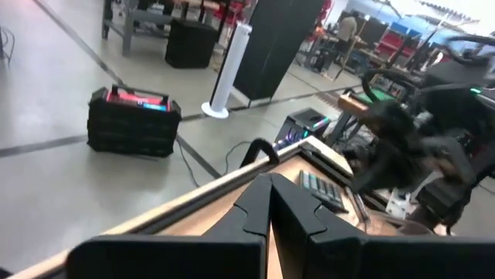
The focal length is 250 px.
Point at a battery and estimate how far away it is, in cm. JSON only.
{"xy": [134, 117], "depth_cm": 167.7}
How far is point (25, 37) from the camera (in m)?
2.803
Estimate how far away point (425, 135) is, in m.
0.342
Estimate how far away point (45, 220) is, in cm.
128.6
